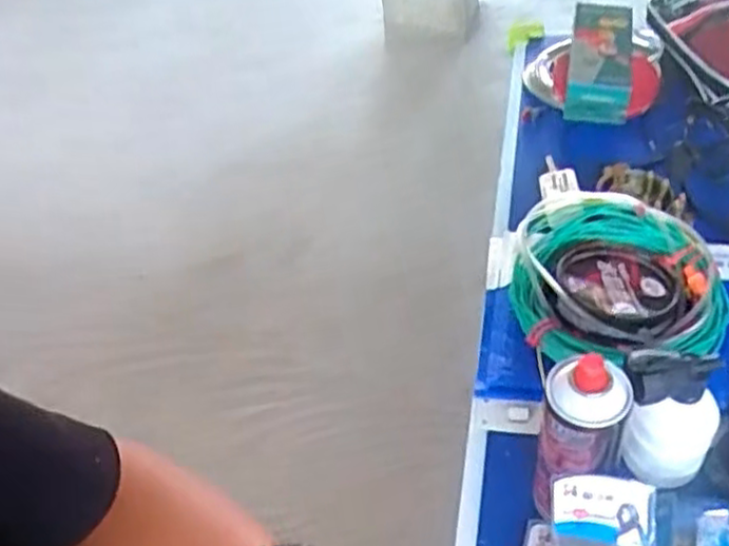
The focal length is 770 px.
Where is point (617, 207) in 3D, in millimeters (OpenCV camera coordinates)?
(279, -72, 837)

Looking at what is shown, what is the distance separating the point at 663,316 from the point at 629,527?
24.4 centimetres

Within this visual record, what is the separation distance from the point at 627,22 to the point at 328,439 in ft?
3.405

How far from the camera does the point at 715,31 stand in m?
1.044

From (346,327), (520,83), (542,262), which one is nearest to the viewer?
(542,262)

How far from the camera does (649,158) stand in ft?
3.302

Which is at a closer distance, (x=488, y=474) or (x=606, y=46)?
(x=488, y=474)

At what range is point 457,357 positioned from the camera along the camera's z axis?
5.563 feet

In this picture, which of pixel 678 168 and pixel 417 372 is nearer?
pixel 678 168

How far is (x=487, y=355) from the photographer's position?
2.590 ft

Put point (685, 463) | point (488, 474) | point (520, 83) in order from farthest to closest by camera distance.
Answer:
point (520, 83) > point (488, 474) > point (685, 463)

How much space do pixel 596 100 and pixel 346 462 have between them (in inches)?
37.49

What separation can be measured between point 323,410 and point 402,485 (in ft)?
0.800

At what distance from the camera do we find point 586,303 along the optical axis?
76.0cm

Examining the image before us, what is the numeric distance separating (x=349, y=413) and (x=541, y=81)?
0.879 metres

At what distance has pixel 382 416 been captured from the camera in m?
1.678

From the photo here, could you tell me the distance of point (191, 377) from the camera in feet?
5.825

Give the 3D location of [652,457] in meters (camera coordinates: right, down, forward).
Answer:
(0.246, 0.158, 0.649)

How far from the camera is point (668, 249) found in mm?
803

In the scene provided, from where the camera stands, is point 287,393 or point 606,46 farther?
point 287,393

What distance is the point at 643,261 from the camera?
80.5cm

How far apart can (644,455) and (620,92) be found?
55.7 cm

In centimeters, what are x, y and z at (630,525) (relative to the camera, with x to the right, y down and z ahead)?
(20.1, 19.1, 57.6)
